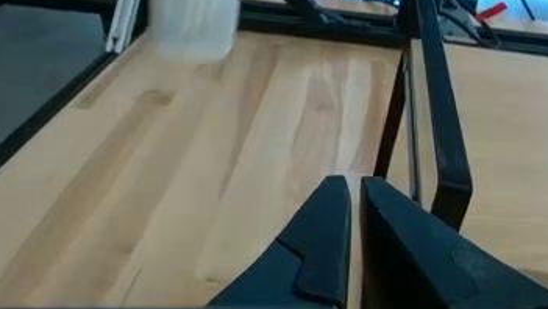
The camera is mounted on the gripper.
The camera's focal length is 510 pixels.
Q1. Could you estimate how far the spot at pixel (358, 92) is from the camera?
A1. It's 22.3 in away.

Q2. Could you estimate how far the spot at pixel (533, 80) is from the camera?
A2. It's 11.3 in away.

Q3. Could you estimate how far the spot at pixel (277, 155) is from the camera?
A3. It's 18.2 in away.

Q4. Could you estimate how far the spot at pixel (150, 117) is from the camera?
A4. It's 19.9 in away.

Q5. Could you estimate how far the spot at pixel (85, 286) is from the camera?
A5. It's 13.4 in away.

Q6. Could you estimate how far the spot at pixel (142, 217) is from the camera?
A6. It's 15.4 in away.

